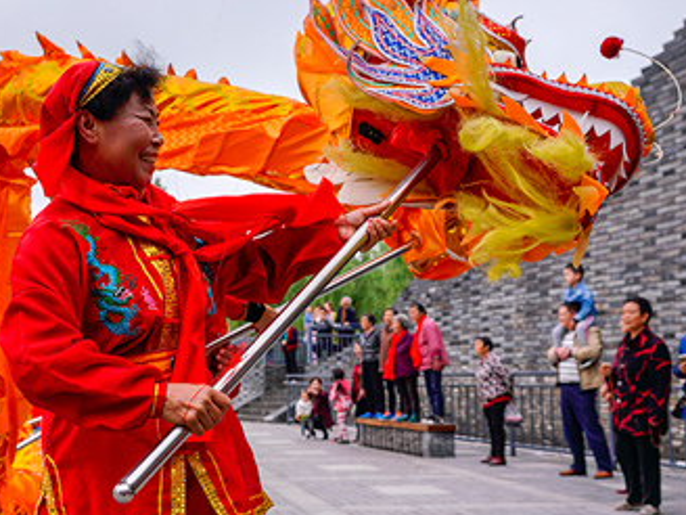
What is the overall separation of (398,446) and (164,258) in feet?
36.6

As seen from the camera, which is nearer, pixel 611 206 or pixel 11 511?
pixel 11 511

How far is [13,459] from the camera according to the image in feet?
15.4

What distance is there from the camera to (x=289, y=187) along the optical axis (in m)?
4.04

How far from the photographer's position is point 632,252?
44.4 feet

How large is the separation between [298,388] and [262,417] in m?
1.50

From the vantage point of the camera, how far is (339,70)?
332 cm

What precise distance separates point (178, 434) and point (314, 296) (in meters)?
0.48

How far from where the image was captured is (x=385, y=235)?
2.59 m

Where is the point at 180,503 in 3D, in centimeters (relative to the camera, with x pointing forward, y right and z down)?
(206, -34, 52)

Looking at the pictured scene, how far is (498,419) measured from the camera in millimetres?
11340

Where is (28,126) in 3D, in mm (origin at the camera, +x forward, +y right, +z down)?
(4352, -1417, -590)

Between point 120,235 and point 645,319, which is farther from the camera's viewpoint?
point 645,319

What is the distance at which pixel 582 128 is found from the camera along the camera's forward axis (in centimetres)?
286

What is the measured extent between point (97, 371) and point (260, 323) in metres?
0.76

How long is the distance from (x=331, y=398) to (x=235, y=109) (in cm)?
1252

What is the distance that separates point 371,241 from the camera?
254cm

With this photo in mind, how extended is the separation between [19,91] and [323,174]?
1695mm

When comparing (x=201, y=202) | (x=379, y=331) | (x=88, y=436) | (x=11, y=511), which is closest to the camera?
(x=88, y=436)

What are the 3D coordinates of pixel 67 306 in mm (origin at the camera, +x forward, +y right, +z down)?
(2004, -566, 100)

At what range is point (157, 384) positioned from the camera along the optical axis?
75.7 inches

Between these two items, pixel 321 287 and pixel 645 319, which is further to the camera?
pixel 645 319

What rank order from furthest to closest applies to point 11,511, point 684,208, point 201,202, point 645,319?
1. point 684,208
2. point 645,319
3. point 11,511
4. point 201,202
